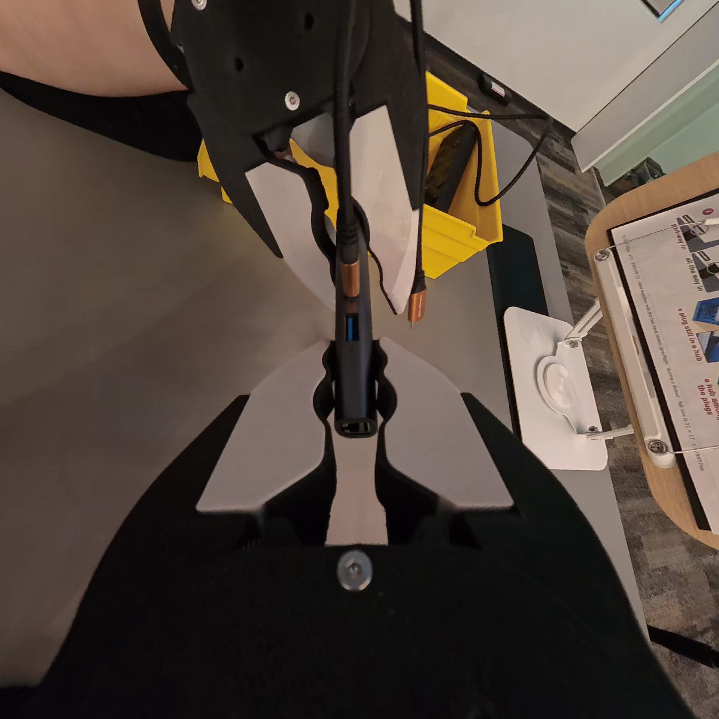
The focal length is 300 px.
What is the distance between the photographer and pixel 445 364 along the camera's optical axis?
368mm

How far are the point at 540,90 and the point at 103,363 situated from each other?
346.7cm

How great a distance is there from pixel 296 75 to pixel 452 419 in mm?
136

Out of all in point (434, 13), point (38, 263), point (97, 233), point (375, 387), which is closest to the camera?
point (375, 387)

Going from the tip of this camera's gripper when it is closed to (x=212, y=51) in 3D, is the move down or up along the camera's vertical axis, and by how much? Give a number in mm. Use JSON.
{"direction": "up", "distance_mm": 109}

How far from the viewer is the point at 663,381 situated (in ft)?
0.859

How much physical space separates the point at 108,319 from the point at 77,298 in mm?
26

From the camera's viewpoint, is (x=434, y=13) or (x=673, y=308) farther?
(x=434, y=13)

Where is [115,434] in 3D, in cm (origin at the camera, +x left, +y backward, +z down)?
(17.8, -22.0, 5.5)

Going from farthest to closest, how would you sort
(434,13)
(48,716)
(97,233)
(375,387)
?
1. (434,13)
2. (97,233)
3. (375,387)
4. (48,716)

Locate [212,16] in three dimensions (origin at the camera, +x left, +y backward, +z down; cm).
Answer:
(5.3, -10.8, -12.3)

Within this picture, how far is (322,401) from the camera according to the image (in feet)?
0.321

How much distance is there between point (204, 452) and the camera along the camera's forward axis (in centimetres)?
7.6

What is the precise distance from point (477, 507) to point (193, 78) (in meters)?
0.178

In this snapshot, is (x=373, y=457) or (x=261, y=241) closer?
(x=373, y=457)

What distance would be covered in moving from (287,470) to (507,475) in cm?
5.2

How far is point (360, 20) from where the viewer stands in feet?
0.337

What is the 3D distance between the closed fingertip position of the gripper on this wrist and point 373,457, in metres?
0.182

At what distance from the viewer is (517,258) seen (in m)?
0.496

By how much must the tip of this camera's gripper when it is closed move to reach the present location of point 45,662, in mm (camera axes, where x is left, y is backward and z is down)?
(181, -30, 183)

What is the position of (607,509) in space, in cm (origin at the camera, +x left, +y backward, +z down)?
(-33.1, -40.4, 20.1)

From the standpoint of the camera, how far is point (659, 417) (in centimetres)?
25.3

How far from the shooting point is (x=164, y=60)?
0.198 meters

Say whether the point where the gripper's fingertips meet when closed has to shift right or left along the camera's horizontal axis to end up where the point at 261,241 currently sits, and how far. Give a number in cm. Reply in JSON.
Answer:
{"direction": "left", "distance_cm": 10.2}

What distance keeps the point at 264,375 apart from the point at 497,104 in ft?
10.178

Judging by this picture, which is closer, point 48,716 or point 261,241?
point 48,716

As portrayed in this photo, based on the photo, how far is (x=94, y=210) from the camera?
0.260 m
